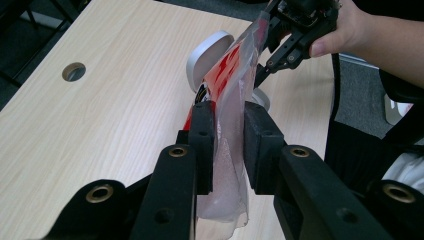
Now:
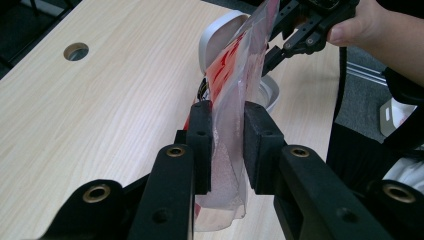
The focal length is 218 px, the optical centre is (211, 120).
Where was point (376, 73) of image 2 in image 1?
hidden
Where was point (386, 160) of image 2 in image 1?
[386, 157]
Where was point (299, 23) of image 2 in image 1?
[285, 35]
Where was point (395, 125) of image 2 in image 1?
[400, 113]
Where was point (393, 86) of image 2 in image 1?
[387, 85]
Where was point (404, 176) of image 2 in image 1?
[404, 174]
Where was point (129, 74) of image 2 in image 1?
[126, 90]
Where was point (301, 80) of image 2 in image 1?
[296, 83]
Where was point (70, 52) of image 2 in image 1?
[68, 72]
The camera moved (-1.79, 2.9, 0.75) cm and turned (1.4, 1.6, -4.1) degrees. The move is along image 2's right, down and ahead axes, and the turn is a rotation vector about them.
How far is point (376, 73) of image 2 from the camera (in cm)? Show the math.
Match in image 1: hidden, so can't triangulate
Depth ≈ 123.1 cm
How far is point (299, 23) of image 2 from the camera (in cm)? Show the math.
Match in image 1: (285, 35)
Lens distortion: small
Corrected for the turn = (285, 35) rotated by (-1.4, -1.6, 4.1) degrees = (283, 47)
Parallax in y = 47 - 23 = 24 px
Pixels from centre = 47 - 120 = -73 px
Depth = (focal length · move down - pixels from centre · move ahead) / parallax = (218 · 2.9 - (-73) · 0.75) / 24 = (632.2 - (-54.75)) / 24 = 686.95 / 24 = 28.6 cm
